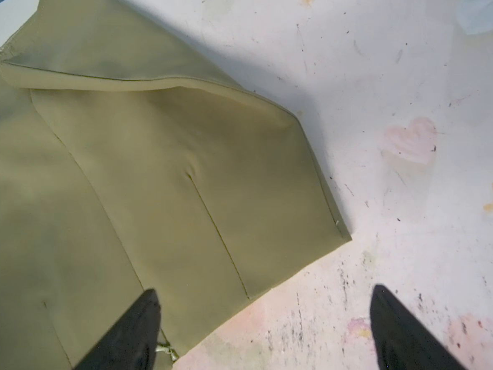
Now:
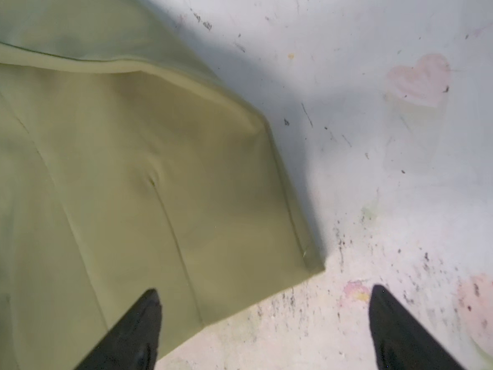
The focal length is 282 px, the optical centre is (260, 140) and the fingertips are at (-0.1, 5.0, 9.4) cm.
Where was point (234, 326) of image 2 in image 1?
[246, 360]
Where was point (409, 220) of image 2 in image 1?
[404, 263]
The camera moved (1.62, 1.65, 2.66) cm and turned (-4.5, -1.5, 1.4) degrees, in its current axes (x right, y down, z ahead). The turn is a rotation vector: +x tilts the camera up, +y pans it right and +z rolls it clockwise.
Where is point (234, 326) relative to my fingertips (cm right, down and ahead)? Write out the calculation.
Match in image 1: (246, 360)
Lens distortion: small
With the camera's turn undone = (246, 360) rotated by (4.5, 1.5, -1.4) degrees = (259, 326)
Shift in x = 259 - 234 = 25 px
Pixels from centre = 259 - 260 = -1 px
Depth = (focal length × move right - pixels from centre × move ahead) / shift = (282 × 1.62 - (-1) × 2.66) / 25 = (456.84 - (-2.66)) / 25 = 459.5 / 25 = 18.4 cm
Right of the camera ≈ -1.7 cm
Down from the camera ≈ 11.3 cm
From the fingertips = (right, down, depth) - fingertips = (-1.7, 11.3, 18.4) - (-0.1, 5.0, 9.4) = (-1.6, 6.3, 9.0) cm
Between the fingers? no
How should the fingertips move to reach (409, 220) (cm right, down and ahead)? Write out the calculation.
Match in image 1: (404, 263)
Lens distortion: small, but non-square pixels can throw off triangulation
Depth ≈ 17.1 cm
Right of the camera ≈ 9.0 cm
Down from the camera ≈ 4.5 cm
From the fingertips = (right, down, depth) - fingertips = (9.0, 4.5, 17.1) - (-0.1, 5.0, 9.4) = (9.1, -0.5, 7.7) cm
Between the fingers? no
